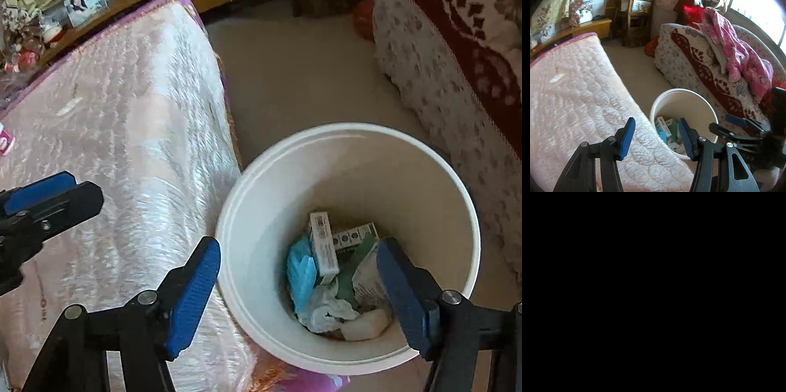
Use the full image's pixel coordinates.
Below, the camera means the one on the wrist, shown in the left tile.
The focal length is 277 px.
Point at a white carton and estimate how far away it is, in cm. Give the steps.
Pixel: (324, 248)
Edges: (315, 211), (330, 281)
Apparent size = √((330 − 315)² + (281 − 211)²) = 72 px
True size ≈ 11.1 cm
Depth = focal length × true size ÷ apparent size = 277 × 11.1 ÷ 72 = 42.7 cm
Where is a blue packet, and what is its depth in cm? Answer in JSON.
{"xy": [301, 272], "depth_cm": 38.8}
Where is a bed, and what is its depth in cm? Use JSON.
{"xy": [126, 140], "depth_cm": 25.2}
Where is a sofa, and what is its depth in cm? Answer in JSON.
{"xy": [493, 104], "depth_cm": 34.7}
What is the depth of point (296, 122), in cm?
86.3
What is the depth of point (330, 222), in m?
0.465
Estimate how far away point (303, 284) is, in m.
0.385
